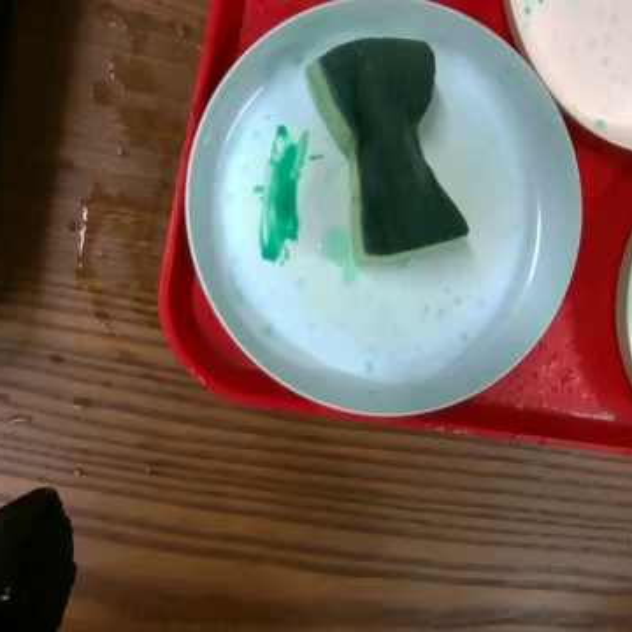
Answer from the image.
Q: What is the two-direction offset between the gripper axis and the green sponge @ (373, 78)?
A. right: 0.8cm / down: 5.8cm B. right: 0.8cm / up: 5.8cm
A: B
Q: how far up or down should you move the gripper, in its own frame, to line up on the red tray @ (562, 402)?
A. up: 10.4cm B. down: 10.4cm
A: B
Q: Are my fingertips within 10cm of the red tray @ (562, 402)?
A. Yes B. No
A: B
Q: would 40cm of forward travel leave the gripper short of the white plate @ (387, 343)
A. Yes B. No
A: B
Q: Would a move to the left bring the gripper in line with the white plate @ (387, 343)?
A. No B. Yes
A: A
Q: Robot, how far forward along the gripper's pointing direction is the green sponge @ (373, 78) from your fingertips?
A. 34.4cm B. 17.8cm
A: B
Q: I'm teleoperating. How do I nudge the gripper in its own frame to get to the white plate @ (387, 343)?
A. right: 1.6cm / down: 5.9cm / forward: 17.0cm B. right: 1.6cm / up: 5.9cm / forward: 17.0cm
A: A
